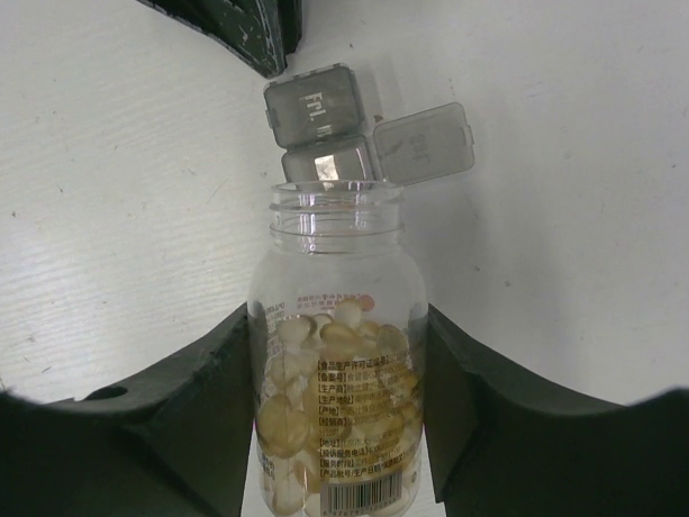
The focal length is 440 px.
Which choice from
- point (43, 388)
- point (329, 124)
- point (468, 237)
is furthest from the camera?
point (43, 388)

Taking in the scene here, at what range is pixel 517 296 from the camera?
21.3 centimetres

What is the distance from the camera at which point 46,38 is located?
21.0 cm

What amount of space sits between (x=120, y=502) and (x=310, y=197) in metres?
0.072

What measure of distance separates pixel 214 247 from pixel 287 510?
0.443 feet

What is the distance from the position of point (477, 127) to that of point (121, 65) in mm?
173

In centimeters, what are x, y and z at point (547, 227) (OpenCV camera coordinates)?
(9.7, -1.5, 20.8)

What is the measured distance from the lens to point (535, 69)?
0.199 meters

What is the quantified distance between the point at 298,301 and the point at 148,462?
54mm

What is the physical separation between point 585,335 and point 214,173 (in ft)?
0.651

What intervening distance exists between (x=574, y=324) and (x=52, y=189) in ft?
0.883

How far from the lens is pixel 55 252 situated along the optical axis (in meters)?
0.223

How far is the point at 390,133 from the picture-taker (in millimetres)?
185

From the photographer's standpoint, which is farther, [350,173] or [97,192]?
[97,192]

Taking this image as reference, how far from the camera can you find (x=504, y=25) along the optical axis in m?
0.197

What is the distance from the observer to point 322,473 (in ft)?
0.360

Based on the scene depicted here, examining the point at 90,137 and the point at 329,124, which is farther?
the point at 90,137

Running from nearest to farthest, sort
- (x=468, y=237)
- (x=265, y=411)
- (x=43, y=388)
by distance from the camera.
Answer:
(x=265, y=411)
(x=468, y=237)
(x=43, y=388)

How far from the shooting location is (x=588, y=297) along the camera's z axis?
0.692 ft

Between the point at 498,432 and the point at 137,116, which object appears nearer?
the point at 498,432

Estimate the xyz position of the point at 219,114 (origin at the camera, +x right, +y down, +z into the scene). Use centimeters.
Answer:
(-6.0, -7.0, 21.0)

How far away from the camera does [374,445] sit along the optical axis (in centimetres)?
11.0

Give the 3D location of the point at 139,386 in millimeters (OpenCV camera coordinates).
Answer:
(-37, 23, 79)
